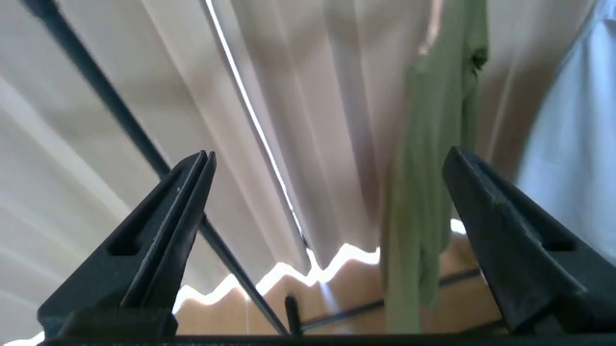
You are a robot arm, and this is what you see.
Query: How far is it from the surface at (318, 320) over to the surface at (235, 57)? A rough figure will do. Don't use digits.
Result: eight hundred seventy-five millimetres
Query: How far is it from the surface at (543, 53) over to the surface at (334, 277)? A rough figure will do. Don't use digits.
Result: eight hundred ninety-four millimetres
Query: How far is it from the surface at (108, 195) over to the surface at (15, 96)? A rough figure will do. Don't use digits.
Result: two hundred eighty-one millimetres
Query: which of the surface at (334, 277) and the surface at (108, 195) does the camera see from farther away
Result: the surface at (334, 277)
